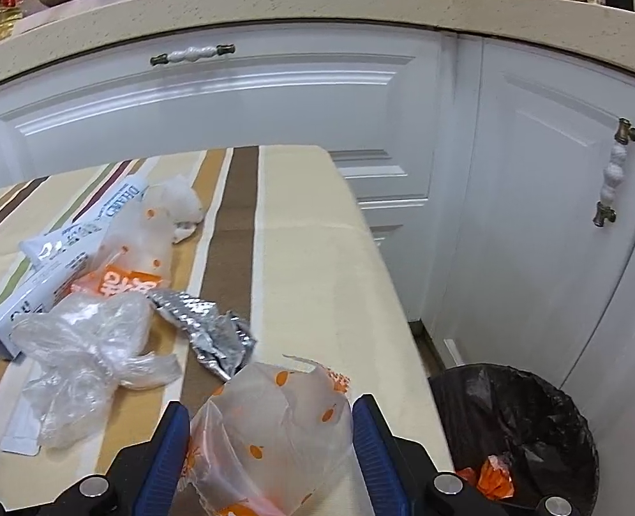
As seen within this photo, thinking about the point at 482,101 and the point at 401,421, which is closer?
the point at 401,421

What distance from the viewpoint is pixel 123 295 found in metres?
0.164

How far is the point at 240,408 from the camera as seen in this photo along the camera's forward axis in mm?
100

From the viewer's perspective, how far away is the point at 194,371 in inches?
6.49

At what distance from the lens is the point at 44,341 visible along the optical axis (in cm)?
12.8

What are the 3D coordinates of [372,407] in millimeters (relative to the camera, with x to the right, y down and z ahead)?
(17, 42, 107)

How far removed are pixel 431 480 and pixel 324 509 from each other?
0.059m

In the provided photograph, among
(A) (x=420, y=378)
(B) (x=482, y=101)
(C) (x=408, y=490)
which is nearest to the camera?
(C) (x=408, y=490)

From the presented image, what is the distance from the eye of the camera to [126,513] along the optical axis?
0.195 feet

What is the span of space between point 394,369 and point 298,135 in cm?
49.9

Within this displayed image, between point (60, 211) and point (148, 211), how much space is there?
200 millimetres

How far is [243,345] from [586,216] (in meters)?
0.422

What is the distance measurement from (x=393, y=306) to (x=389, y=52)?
1.629 ft

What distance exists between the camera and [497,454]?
408mm

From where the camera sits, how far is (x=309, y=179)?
353 mm

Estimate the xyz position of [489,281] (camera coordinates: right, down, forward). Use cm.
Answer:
(28.6, 3.1, 60.5)

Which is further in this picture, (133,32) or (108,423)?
(133,32)

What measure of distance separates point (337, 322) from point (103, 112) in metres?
0.515

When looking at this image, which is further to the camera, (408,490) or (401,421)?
(401,421)

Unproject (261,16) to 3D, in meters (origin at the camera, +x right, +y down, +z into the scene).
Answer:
(-0.066, -0.341, 0.469)

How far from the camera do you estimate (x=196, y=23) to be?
455mm

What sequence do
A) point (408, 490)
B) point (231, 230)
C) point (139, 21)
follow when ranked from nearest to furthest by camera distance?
point (408, 490), point (231, 230), point (139, 21)

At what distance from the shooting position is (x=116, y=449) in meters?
0.127
